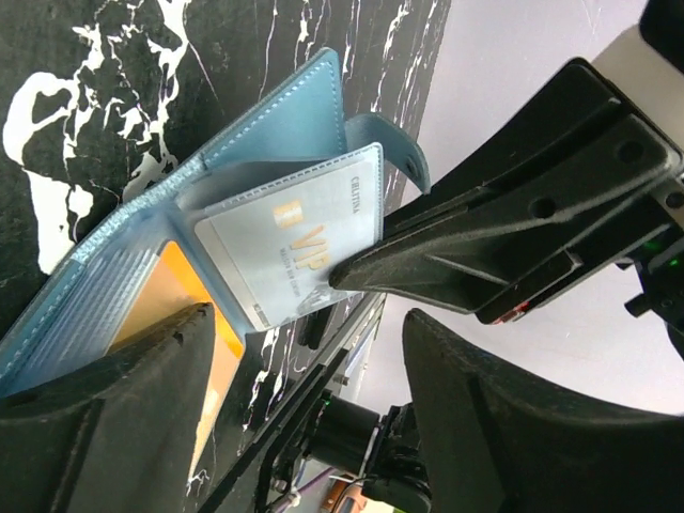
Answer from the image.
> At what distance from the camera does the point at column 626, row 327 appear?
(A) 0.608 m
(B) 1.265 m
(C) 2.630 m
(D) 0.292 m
A
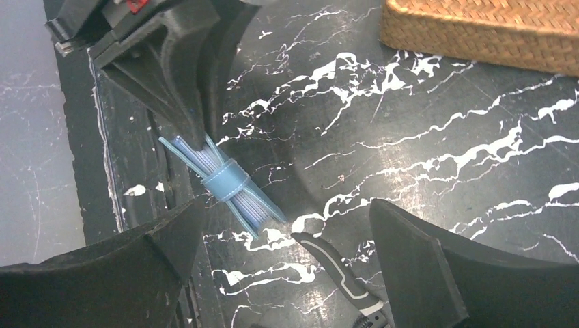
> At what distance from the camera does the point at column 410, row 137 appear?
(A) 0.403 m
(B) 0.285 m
B
